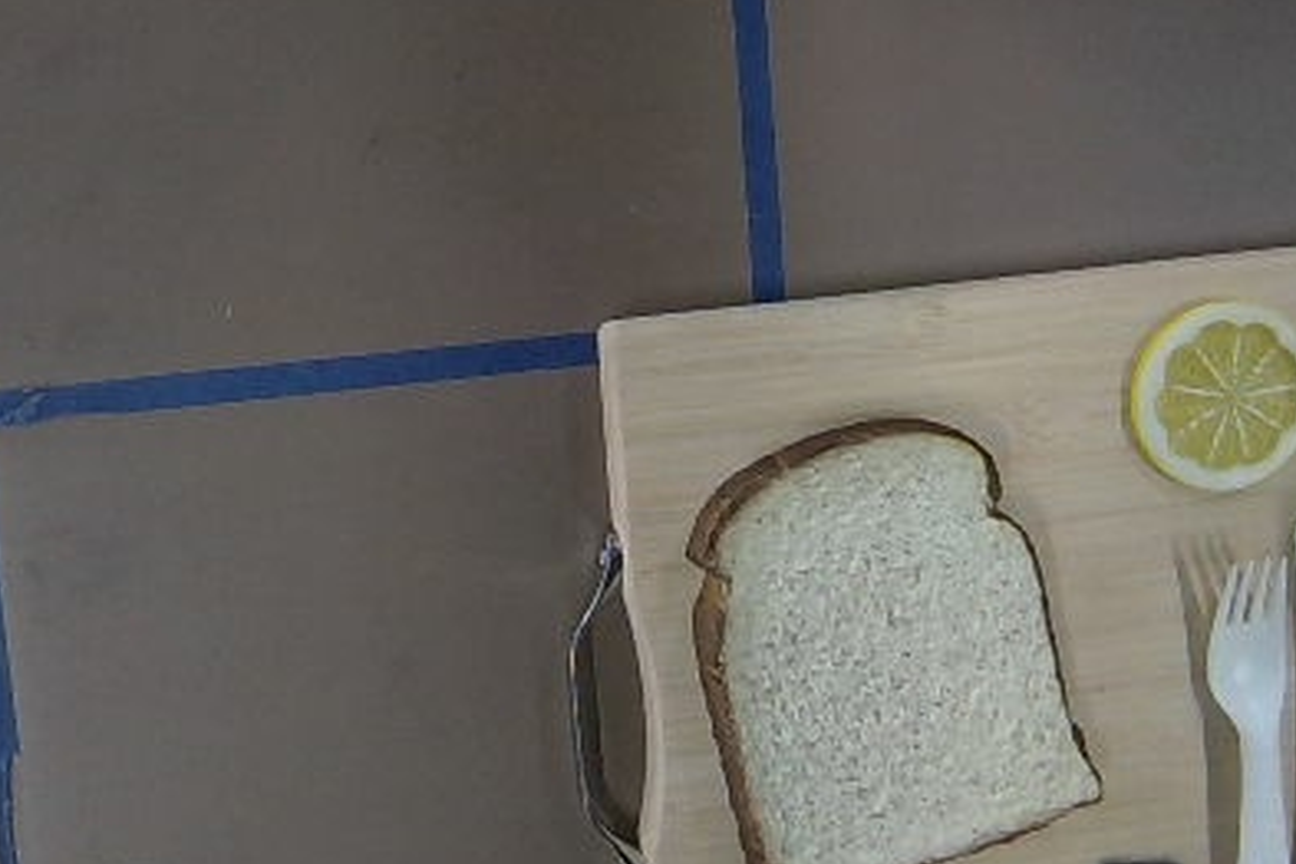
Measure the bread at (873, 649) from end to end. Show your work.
True span: about 13.6 cm
Endpoints: (814, 439), (934, 861)
Span in the image = sqrt((934 - 814)^2 + (861 - 439)^2) = 439 px
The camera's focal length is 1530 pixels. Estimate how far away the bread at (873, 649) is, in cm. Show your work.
Depth = focal length * true span / span in the image = 1530 * 13.6 / 439 = 47.4 cm
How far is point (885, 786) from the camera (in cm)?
46.4
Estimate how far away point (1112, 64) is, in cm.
46.3
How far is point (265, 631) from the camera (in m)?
0.45
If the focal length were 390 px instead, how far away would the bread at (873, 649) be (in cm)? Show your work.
Depth = focal length * true span / span in the image = 390 * 13.6 / 439 = 12.1 cm
